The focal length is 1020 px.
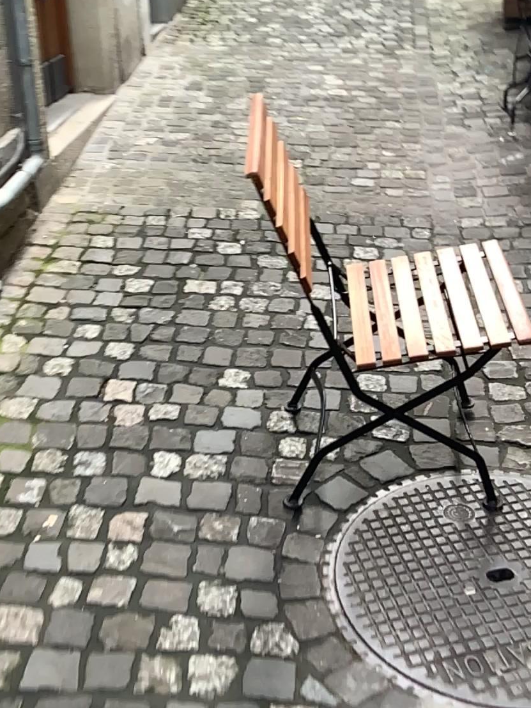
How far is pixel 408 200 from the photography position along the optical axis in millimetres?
3932

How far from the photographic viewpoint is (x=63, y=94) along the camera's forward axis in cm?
491

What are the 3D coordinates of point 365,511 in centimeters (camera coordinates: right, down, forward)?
(23, 36, 234)

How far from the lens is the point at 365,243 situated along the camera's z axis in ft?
11.9

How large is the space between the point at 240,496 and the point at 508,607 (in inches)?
25.4

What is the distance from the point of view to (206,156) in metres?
4.28

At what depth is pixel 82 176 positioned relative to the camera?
13.4 ft

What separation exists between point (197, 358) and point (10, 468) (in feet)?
2.16

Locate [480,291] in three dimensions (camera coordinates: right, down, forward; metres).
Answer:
(0.47, -0.14, 2.25)

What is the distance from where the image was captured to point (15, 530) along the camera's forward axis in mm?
2250

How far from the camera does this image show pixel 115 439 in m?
2.55

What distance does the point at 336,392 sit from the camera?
8.83 ft

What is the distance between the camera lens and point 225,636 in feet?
6.61

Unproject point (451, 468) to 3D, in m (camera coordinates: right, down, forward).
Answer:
(0.44, 0.27, 2.45)

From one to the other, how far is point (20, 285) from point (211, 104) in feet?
6.33
